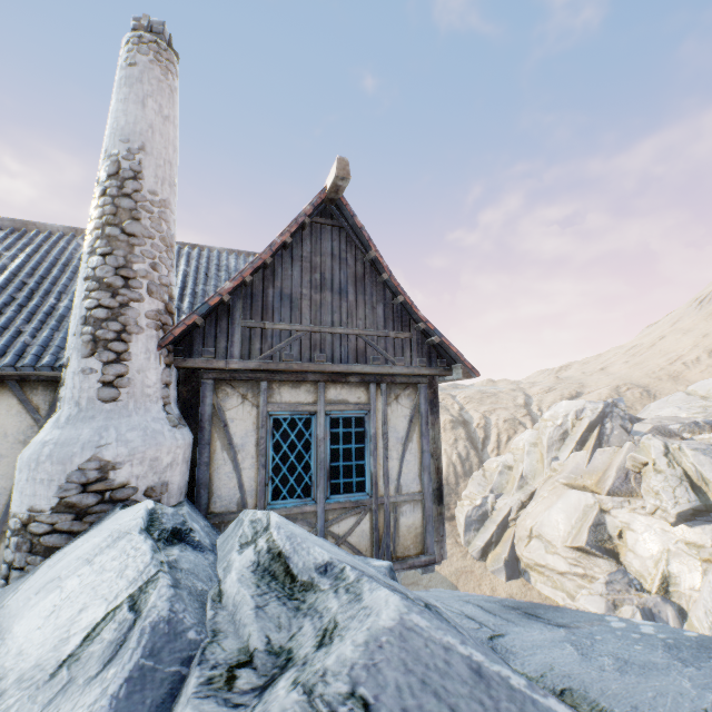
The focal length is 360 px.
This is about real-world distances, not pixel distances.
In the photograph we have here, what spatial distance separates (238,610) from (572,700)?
2.75 m

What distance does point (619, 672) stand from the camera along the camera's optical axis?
10.0ft

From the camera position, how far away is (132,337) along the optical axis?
4.17 meters

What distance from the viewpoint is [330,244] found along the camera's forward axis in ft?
19.0

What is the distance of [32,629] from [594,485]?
29707 mm

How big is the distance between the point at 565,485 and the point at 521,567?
6677mm

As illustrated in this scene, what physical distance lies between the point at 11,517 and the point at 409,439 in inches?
196

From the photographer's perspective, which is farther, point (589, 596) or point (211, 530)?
point (589, 596)

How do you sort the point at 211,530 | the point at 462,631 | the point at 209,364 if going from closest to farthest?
the point at 462,631
the point at 211,530
the point at 209,364

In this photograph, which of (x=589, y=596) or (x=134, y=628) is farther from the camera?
(x=589, y=596)

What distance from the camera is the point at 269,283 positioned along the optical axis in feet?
17.5

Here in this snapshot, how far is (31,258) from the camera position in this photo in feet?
20.1

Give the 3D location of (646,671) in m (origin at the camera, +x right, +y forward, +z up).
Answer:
(2.51, 3.08, -2.73)

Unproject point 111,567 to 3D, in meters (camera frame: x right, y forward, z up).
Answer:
(-1.58, 2.31, -1.37)

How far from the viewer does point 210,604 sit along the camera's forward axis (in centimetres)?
216

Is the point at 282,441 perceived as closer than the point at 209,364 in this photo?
No

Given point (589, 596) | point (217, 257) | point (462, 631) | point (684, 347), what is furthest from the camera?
point (684, 347)

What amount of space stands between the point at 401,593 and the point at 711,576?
23171 millimetres

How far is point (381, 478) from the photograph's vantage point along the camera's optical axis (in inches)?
222

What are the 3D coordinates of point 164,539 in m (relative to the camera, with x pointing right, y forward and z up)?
(-1.61, 2.98, -1.53)

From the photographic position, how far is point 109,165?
4.52m

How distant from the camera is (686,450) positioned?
21266 millimetres

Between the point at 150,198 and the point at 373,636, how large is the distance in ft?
17.2
